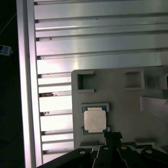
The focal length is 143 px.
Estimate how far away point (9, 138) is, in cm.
107.8
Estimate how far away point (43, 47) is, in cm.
30.3
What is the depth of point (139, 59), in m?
0.31
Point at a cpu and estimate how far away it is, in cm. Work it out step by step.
Pixel: (95, 120)
Edges: (95, 107), (95, 132)
Apparent size = 132 - 107 = 25 px
Actual size ≈ 5.0 cm
Distance = focal length * actual size / apparent size = 143 * 5.0 / 25 = 28.6 cm
